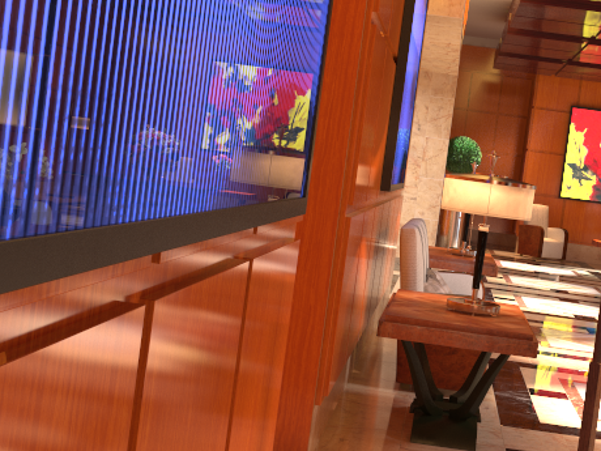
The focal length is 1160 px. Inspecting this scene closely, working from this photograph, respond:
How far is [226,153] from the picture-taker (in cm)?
169

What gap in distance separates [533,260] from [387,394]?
45.4 ft

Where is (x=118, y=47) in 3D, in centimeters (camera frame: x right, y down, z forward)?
(-17, -17, 110)

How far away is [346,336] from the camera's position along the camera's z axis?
5.48 m

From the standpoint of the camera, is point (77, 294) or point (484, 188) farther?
point (484, 188)

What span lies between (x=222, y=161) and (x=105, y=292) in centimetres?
31

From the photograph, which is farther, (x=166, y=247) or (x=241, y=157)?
(x=241, y=157)

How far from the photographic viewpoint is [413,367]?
5.49 meters

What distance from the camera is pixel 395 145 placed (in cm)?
651

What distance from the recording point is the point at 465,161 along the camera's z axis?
18870 millimetres

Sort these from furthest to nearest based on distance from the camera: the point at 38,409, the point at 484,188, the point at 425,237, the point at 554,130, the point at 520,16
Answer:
1. the point at 554,130
2. the point at 520,16
3. the point at 425,237
4. the point at 484,188
5. the point at 38,409

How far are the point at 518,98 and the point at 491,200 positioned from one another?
60.7 ft

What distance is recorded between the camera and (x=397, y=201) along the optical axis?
30.3 feet

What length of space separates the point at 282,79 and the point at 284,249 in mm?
800

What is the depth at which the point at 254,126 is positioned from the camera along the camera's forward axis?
1.89 metres

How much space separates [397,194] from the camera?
9548 millimetres

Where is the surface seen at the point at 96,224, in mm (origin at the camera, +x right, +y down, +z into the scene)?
(-192, -1, 1113)

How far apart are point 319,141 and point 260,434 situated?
79.3 inches

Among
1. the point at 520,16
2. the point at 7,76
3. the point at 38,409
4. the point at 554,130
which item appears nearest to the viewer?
the point at 7,76

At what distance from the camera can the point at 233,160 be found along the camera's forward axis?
1.75m

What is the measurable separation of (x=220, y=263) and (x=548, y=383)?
18.7 feet

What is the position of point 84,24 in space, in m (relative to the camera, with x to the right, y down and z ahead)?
(-0.18, -0.17, 1.00)
